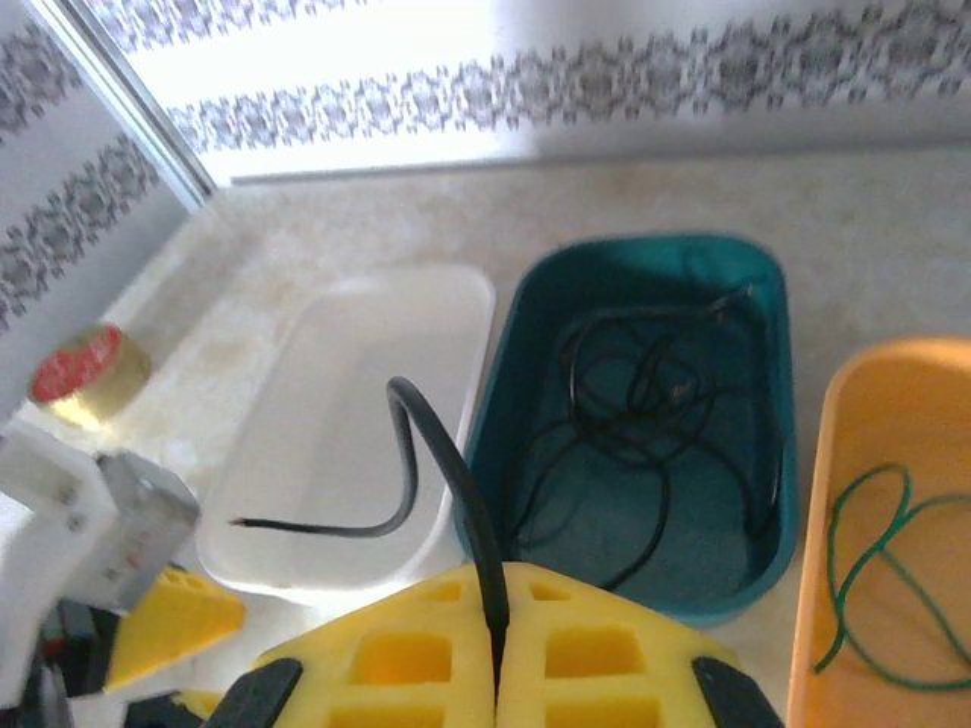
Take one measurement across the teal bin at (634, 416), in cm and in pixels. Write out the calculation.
Actual size ≈ 16.6 cm
Edges: (470, 441), (794, 426)
Size in the image = √((794 − 470)² + (441 − 426)²) = 324 px
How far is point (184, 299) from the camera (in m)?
0.646
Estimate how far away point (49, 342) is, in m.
0.687
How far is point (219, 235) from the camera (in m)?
0.714
